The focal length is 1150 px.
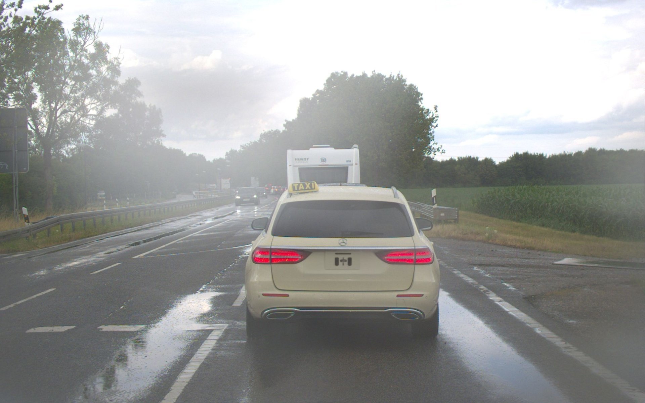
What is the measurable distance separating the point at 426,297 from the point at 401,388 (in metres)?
1.29

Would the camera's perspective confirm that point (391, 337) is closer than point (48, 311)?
Yes

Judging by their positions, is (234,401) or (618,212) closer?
(234,401)

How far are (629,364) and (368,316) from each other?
2.34 metres

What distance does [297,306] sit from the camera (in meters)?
10.0

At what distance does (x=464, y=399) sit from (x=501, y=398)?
0.99 feet

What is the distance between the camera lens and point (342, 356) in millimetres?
10158

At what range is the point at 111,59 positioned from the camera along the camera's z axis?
5978 centimetres

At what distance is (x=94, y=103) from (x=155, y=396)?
2074 inches

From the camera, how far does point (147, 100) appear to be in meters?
61.9

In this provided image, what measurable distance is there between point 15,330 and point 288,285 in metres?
4.04

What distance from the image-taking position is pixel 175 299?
1552 cm

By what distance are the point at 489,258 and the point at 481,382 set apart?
47.3ft

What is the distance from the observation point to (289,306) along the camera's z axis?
32.8ft

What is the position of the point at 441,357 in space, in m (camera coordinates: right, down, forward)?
(1.07, 1.40, 10.11)

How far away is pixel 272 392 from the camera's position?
33.3 ft

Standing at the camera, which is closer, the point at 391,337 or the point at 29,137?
the point at 391,337

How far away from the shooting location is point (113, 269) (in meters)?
21.2

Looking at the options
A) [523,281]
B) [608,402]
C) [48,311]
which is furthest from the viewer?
[523,281]

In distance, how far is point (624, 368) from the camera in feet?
31.5

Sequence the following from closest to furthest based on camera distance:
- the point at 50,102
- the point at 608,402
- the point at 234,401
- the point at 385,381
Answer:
the point at 608,402, the point at 385,381, the point at 234,401, the point at 50,102

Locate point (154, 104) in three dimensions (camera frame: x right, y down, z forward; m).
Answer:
(-8.96, -5.00, 62.07)

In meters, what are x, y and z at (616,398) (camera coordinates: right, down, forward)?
(2.14, 1.44, 8.31)
